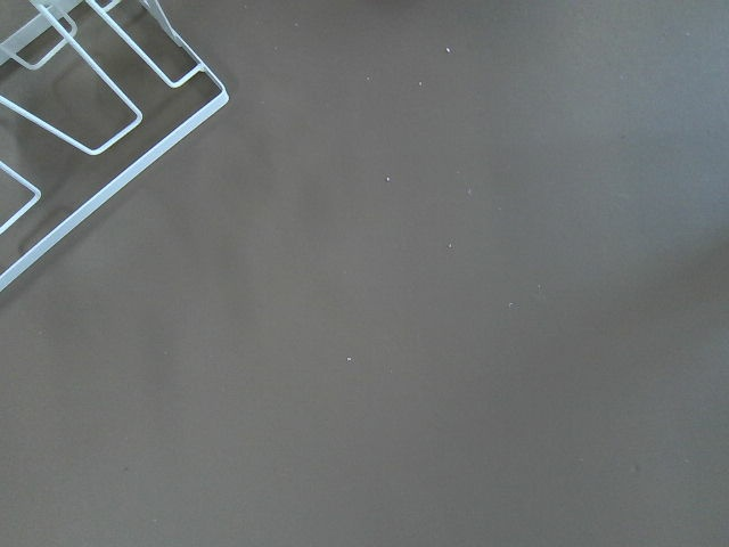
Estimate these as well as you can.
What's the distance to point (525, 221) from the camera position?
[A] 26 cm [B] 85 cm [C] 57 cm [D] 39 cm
[D] 39 cm
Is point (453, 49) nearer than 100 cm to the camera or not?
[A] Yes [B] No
[A] Yes
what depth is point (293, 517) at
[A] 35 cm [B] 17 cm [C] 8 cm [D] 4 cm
[A] 35 cm
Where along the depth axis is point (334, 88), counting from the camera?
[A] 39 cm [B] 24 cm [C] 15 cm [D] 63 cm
[A] 39 cm
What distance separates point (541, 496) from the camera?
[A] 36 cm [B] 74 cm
[A] 36 cm
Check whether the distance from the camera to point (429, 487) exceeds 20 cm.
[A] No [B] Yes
[B] Yes
